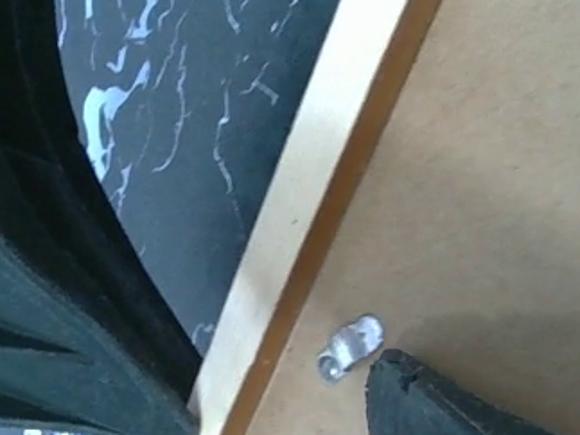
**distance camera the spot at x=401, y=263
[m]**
0.154 metres from the camera.

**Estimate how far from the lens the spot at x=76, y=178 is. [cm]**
Somewhere near 18.5 centimetres.

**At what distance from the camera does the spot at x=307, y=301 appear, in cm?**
The spot at x=307, y=301 sits about 17.4 centimetres away.

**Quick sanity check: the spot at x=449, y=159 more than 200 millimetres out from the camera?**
No.

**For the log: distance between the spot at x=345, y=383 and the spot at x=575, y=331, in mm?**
About 53 millimetres, straight-line.

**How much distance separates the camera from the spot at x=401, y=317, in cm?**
About 15.4 centimetres from the camera.

